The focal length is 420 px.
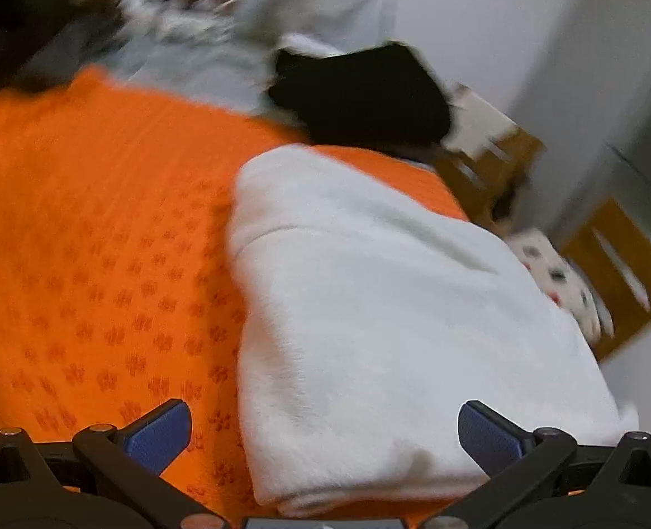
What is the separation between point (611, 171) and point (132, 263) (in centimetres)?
131.6

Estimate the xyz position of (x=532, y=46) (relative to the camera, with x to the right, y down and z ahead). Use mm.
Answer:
(761, -836, 1273)

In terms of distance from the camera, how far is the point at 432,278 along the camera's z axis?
26.8cm

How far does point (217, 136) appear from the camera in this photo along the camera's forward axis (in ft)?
1.436

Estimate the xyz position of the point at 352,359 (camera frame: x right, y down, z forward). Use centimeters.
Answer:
(1.2, 4.2, 18.2)

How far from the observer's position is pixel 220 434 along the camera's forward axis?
0.185m

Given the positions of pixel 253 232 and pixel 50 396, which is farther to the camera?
pixel 253 232

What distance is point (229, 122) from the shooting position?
481 mm

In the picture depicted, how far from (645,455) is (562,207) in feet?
4.457

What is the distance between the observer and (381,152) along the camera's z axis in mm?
609

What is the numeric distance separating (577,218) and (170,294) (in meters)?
1.283

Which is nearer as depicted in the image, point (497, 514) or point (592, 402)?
point (497, 514)

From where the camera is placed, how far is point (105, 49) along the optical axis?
55.7 centimetres

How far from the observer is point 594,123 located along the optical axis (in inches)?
43.30

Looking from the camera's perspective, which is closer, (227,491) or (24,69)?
(227,491)

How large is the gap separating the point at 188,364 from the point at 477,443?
0.506ft

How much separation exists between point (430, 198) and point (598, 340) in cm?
64.9

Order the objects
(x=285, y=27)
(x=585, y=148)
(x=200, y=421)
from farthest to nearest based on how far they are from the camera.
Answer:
1. (x=585, y=148)
2. (x=285, y=27)
3. (x=200, y=421)

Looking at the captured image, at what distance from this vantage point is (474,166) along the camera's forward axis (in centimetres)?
122.8

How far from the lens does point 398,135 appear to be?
60.4 centimetres

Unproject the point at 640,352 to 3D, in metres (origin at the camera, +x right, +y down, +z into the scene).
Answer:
(1.239, 0.311, 1.276)

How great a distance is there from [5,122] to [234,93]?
1.173ft

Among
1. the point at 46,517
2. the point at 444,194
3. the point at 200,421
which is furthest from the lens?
the point at 444,194
